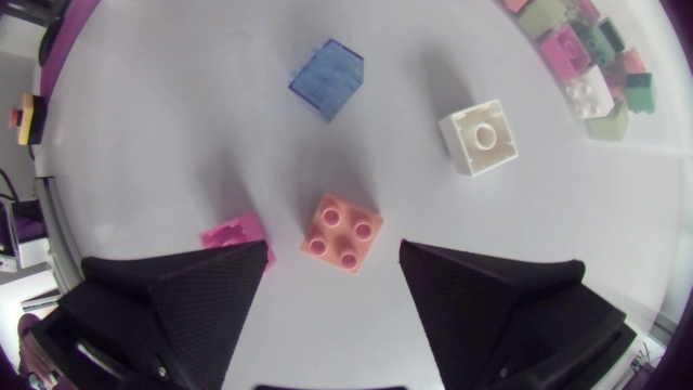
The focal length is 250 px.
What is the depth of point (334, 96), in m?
0.106
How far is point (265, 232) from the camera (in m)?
0.138
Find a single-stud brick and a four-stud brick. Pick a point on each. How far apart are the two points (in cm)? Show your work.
Single-stud brick: at (480, 137), depth: about 10.6 cm
Four-stud brick: at (341, 234), depth: about 11.4 cm
Gap in the image plane: about 8.3 cm
Depth gap = 11.4 - 10.6 = 0.8 cm
Straight-line distance = sqrt(gap in the image plane^2 + depth gap^2) = sqrt(8.3^2 + 0.8^2) = 8.3 cm
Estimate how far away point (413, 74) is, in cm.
12.6
